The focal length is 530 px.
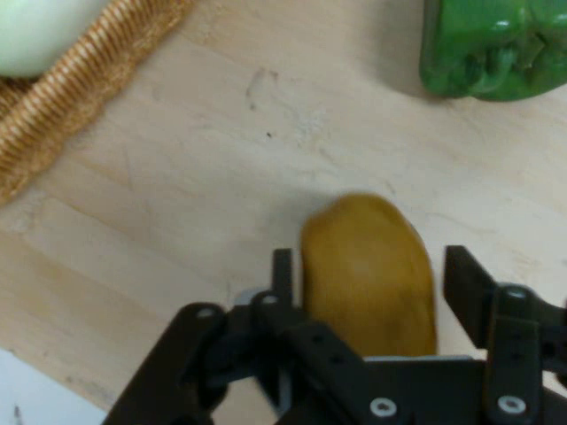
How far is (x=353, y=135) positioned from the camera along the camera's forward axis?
248 mm

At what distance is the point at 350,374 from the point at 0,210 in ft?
0.69

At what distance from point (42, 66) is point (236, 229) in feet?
0.35

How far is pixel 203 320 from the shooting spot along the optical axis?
0.439 ft

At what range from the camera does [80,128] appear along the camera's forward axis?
24.6 centimetres

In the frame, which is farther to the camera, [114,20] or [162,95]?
[162,95]

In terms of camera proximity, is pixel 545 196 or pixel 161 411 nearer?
pixel 161 411

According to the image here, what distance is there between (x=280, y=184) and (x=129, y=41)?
8.8 centimetres

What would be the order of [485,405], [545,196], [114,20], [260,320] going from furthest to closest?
[545,196] > [114,20] > [260,320] > [485,405]

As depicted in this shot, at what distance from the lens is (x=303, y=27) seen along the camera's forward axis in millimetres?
260

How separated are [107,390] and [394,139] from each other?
0.557ft

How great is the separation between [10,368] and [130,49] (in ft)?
0.50

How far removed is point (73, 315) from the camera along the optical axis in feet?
0.79

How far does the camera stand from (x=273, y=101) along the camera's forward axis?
9.98 inches

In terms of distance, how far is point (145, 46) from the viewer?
240mm

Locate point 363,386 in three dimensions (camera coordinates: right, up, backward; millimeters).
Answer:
(15, -32, -98)

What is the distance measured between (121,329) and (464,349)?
0.16 meters

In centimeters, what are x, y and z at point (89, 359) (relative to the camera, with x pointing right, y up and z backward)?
(-8.5, -6.5, -23.7)

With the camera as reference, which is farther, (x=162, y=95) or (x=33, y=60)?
(x=162, y=95)

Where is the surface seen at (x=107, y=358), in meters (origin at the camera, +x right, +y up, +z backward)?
(-0.077, -0.064, -0.237)

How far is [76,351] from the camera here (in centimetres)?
23.8

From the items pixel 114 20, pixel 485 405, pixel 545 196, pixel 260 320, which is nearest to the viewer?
pixel 485 405

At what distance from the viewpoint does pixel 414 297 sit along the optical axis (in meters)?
0.18
